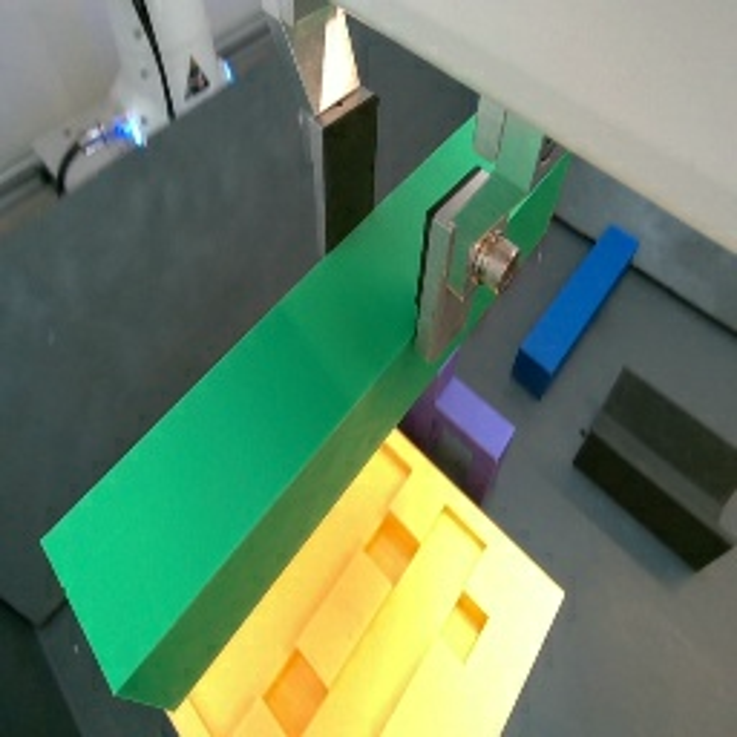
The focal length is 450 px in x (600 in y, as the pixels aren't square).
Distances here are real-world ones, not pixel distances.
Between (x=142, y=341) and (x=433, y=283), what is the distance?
35.3 cm

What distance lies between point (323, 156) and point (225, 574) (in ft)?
0.327

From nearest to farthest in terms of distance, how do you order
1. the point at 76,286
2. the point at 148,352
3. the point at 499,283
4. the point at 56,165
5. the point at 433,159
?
the point at 499,283 → the point at 433,159 → the point at 76,286 → the point at 148,352 → the point at 56,165

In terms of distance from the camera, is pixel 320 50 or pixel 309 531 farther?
pixel 309 531

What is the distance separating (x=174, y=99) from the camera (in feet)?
1.738

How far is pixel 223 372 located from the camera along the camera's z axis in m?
0.143

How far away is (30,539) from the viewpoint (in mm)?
361

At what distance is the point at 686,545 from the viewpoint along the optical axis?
0.381 metres

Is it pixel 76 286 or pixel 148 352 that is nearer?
pixel 76 286

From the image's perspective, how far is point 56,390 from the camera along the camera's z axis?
370 millimetres

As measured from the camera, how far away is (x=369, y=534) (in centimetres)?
36.1

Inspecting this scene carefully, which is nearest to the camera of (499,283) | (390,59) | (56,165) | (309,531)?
(499,283)

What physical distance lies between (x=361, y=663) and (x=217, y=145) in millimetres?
369

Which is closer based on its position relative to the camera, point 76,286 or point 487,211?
point 487,211

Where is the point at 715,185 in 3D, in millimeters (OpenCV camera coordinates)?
(42, -17, 53)

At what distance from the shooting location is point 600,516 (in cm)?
41.1

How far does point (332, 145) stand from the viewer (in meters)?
0.146

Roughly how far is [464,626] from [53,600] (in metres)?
0.336

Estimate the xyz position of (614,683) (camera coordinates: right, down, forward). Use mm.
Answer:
(199, 183, 349)

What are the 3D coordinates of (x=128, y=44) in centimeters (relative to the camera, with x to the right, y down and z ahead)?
(-25.9, -27.4, 49.8)

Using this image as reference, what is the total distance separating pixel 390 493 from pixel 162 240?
0.268m

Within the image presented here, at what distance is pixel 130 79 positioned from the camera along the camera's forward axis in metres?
0.523

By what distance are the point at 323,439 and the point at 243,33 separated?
892 millimetres
